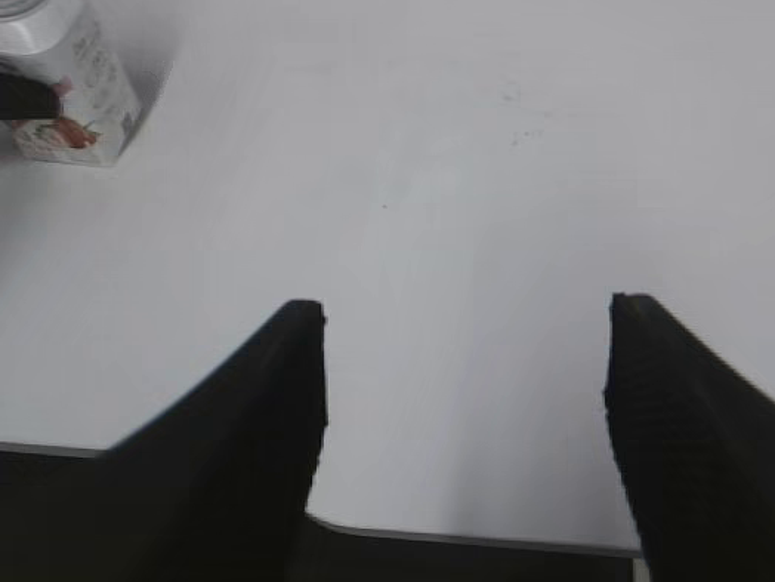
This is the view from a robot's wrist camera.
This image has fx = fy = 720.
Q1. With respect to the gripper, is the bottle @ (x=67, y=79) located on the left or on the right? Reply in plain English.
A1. Compared with the jaws, the bottle @ (x=67, y=79) is off to the left.

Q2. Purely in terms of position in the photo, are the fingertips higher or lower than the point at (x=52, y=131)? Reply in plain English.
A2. The fingertips are lower in the photo.

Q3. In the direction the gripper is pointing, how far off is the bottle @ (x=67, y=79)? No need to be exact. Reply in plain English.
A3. The axial distance from the jaws to the bottle @ (x=67, y=79) is 29 centimetres.

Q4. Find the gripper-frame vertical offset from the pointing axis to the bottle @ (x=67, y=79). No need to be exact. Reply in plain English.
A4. The gripper's vertical error to the bottle @ (x=67, y=79), expressed in its own frame, is 3 centimetres down.

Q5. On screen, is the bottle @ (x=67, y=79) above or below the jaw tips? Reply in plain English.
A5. In the image, the bottle @ (x=67, y=79) is above the jaw tips.

